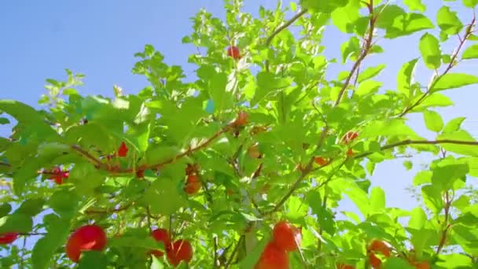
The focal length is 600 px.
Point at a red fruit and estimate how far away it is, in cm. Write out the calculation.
Position in the image: (85, 241)
Opposite edges: (66, 252), (104, 231)
Apparent size = sqrt((104 - 66)**2 + (252 - 231)**2) = 43 px
Real size ~ 6.7 cm
Depth = focal length * real size / apparent size = 600 * 6.7 / 43 = 93.5 cm
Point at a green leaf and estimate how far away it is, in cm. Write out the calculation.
Position in the image: (164, 197)
Opposite edges: (148, 189), (184, 206)
Apparent size = sqrt((184 - 148)**2 + (206 - 189)**2) = 40 px
Real size ~ 5.7 cm
Depth = focal length * real size / apparent size = 600 * 5.7 / 40 = 85.5 cm
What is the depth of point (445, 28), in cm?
87.9
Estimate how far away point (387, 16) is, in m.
0.85
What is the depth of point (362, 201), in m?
1.02
